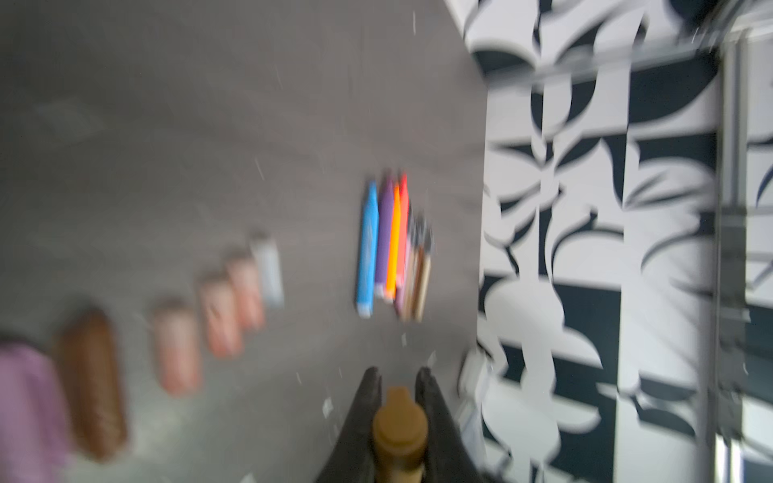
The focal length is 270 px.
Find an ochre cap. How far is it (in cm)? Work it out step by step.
Location: (401, 418)
Edges: (372, 427), (427, 427)
Span in pixels = 427 - 372 = 55 px
Real span: about 1.3 cm
Depth = focal length * real span / span in pixels = 270 * 1.3 / 55 = 6.4 cm
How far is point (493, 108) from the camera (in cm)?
73.7
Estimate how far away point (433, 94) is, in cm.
41.0
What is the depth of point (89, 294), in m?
0.115
